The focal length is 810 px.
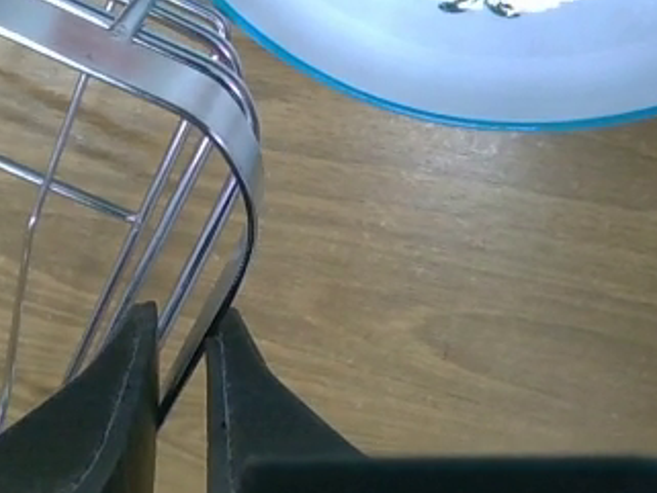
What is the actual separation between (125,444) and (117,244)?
0.17 meters

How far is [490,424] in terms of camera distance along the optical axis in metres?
0.28

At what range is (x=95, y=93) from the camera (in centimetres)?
22.1

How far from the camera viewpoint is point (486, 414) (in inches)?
11.12

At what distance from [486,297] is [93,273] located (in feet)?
0.41

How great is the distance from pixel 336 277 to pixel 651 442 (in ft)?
0.41

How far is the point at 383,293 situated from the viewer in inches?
10.12

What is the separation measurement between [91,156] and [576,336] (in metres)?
0.16

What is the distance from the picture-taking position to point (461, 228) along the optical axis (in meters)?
0.24

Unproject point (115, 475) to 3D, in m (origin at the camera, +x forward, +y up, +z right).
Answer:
(0.082, -0.024, -0.022)

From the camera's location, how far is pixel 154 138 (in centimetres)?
22.9

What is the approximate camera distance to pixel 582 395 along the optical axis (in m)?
0.28

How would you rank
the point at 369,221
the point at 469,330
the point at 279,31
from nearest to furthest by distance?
the point at 279,31
the point at 369,221
the point at 469,330

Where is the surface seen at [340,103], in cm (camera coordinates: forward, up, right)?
(22.3, 4.0, 0.3)

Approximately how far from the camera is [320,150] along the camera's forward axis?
23.1cm

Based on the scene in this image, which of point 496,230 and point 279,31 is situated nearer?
point 279,31

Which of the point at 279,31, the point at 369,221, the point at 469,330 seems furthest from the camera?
the point at 469,330

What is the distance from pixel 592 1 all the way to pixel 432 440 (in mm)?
158

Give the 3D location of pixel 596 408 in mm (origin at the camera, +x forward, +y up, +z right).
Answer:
(280, -53, 87)

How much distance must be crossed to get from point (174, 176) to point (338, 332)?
0.07 meters

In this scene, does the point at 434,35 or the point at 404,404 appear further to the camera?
the point at 404,404

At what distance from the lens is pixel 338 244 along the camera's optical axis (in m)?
0.25

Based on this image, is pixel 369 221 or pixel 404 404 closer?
pixel 369 221
